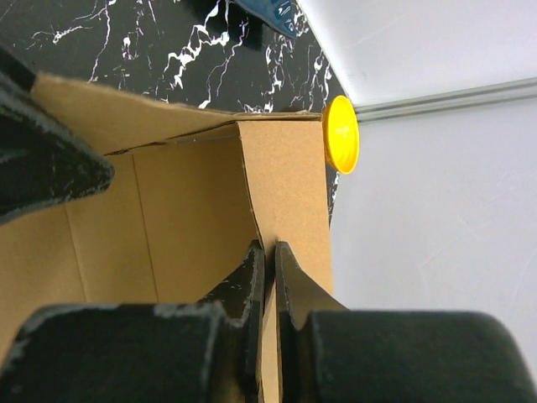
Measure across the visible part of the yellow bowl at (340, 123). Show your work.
Physical size ≈ 12.2 cm
Edge pixels: (341, 96), (341, 172)
Size in the image = 172 - 96 = 76 px
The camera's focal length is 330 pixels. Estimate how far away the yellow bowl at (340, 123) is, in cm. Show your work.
Distance from the camera = focal length · physical size / size in the image = 330 · 12.2 / 76 = 53.0 cm
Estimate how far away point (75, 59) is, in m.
0.241
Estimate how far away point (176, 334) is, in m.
0.032
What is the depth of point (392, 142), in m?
0.692
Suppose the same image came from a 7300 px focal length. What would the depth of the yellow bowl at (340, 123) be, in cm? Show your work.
Distance from the camera = focal length · physical size / size in the image = 7300 · 12.2 / 76 = 1171.8 cm
